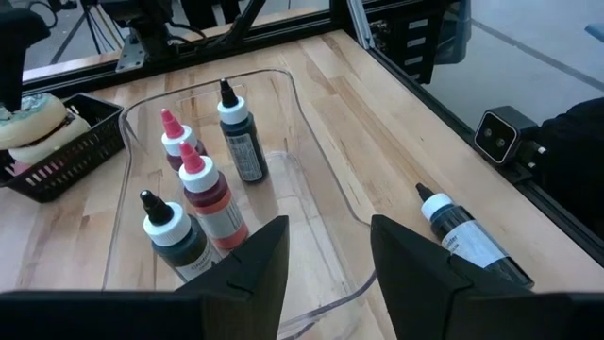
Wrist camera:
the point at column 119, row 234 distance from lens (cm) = 32.5
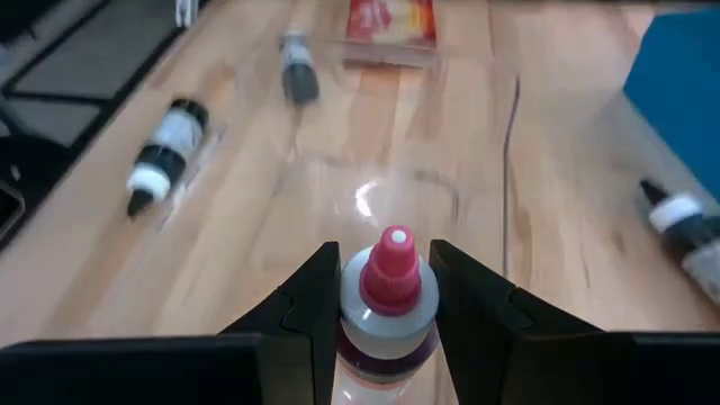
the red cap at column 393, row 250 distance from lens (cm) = 7.6
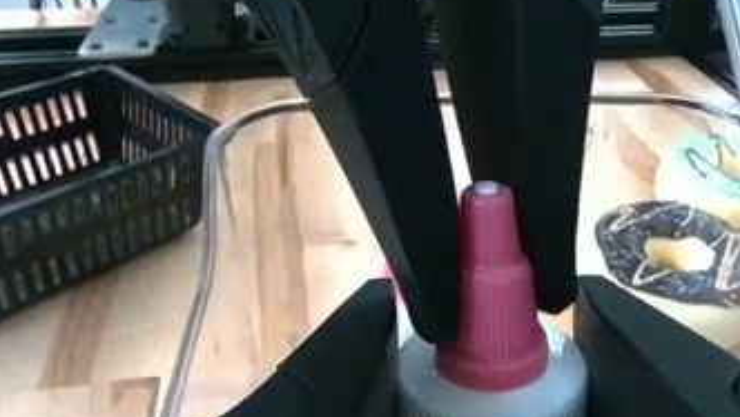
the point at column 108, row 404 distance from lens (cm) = 26.7
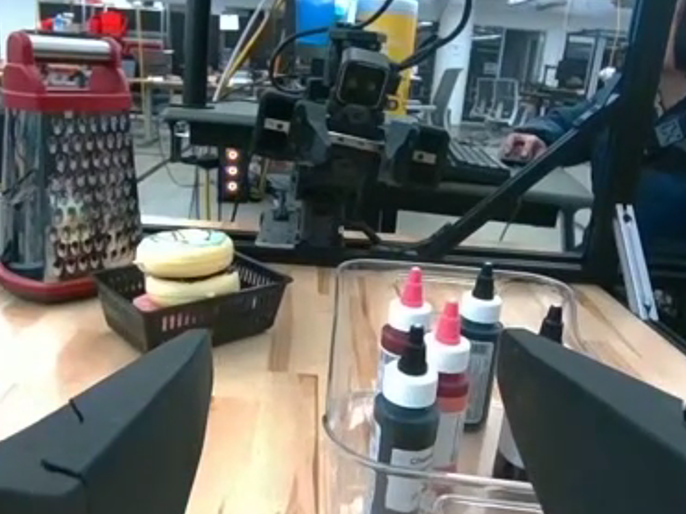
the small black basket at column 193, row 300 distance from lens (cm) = 49.6
